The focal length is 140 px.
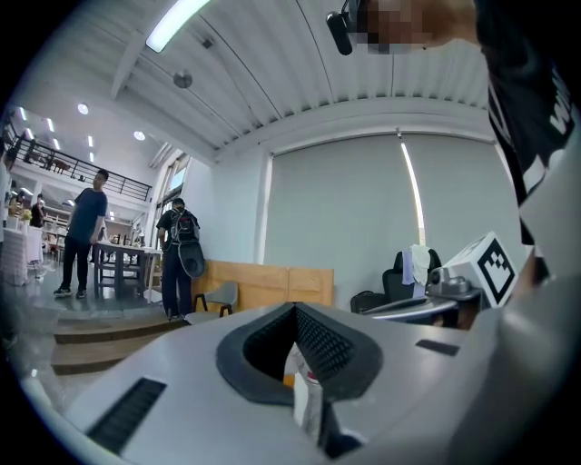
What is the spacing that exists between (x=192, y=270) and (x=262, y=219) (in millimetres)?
1108

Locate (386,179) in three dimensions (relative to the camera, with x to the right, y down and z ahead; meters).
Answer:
(0.995, -0.554, 1.221)

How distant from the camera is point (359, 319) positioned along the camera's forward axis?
75 millimetres

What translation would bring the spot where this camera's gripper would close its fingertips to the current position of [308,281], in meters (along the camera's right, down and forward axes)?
(0.135, 0.374, 1.033)

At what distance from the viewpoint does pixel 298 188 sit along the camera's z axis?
1.595 m

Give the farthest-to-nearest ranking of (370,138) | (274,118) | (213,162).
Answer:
(213,162), (274,118), (370,138)

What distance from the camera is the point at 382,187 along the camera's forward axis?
1226 mm

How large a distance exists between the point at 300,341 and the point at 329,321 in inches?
1.34

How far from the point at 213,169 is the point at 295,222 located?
1.885 m

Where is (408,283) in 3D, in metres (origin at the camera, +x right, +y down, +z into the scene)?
(0.830, 0.371, 0.768)

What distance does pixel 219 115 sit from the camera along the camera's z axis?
1.395m

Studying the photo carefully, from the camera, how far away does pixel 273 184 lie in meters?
1.748

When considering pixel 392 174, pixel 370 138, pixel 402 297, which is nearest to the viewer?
pixel 402 297

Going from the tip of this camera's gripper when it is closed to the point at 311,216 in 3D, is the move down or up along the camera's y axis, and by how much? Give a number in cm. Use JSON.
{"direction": "up", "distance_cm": 22.0}

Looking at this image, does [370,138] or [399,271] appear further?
[370,138]

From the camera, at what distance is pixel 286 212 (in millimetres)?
1596

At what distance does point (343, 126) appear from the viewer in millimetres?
1363

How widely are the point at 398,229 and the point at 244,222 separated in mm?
1662

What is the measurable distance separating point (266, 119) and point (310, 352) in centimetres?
222.6

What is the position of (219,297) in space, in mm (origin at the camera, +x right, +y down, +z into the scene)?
(-826, 749, 1368)

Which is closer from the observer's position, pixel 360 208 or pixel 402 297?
pixel 402 297

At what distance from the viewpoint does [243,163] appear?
1.837 m

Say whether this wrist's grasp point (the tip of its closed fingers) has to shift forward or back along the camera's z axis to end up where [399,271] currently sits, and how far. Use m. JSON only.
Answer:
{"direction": "forward", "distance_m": 0.733}

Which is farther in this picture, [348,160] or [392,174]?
[348,160]

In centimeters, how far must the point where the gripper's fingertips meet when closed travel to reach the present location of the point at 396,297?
112.4

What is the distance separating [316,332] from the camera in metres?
0.075

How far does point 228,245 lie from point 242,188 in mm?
776
